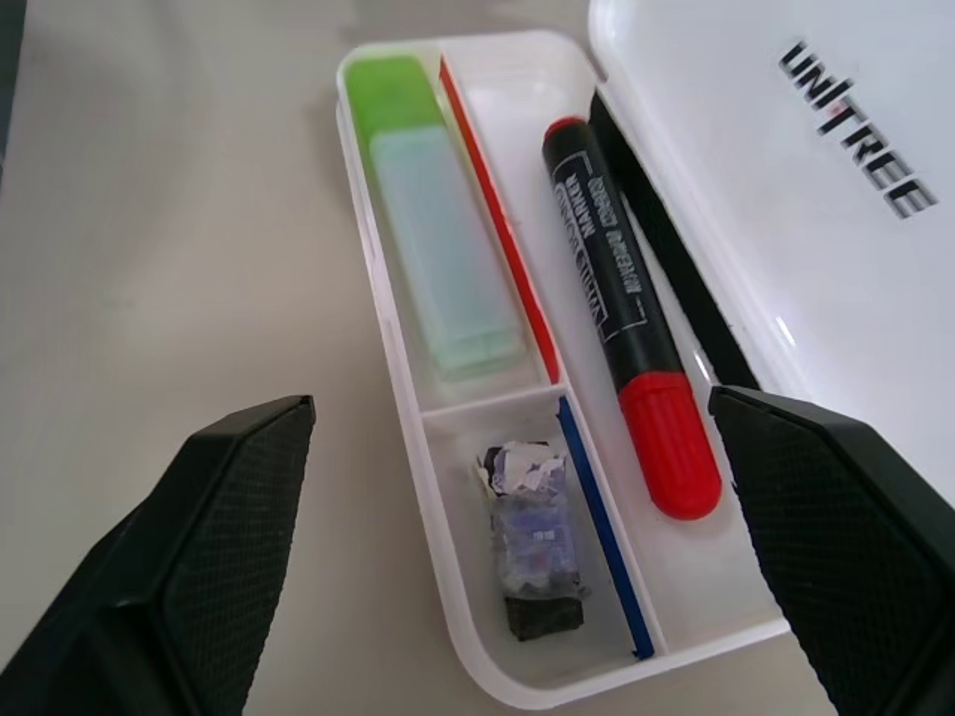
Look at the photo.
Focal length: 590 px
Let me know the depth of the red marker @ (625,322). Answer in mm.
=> Close to 147 mm.
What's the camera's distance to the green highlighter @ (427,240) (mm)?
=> Its depth is about 159 mm.
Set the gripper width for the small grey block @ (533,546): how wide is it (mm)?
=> roughly 16 mm
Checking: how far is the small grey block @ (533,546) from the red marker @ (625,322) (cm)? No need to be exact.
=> My estimate is 6 cm.
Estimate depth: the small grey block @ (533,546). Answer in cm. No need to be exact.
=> About 12 cm from the camera.
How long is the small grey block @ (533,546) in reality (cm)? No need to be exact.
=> Probably 4 cm.
